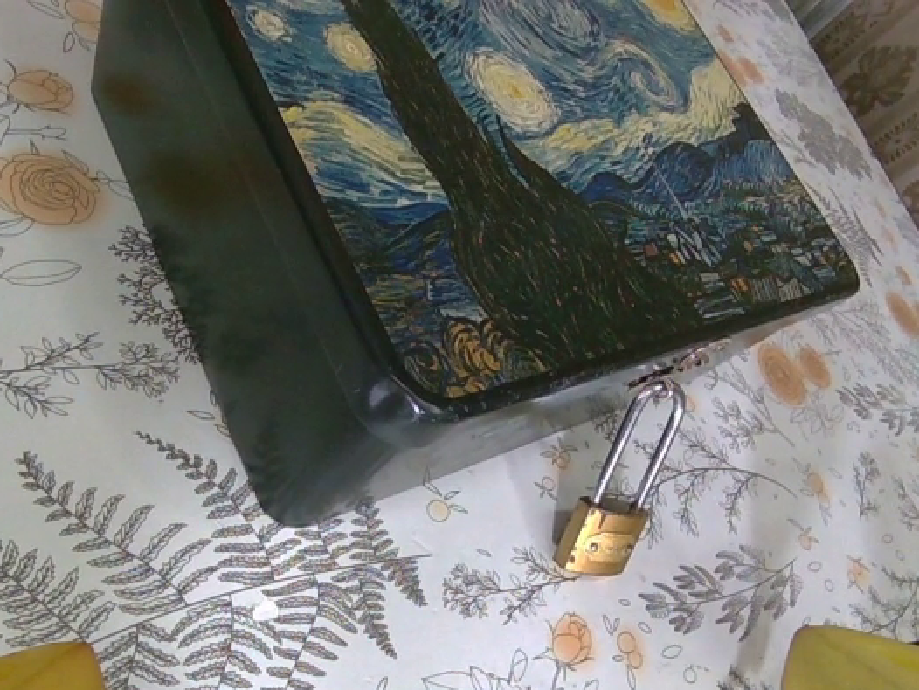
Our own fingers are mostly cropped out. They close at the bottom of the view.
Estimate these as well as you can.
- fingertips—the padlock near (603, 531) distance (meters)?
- 0.153 m
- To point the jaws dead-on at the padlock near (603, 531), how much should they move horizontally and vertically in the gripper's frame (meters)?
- 0.058 m right, 0.065 m down
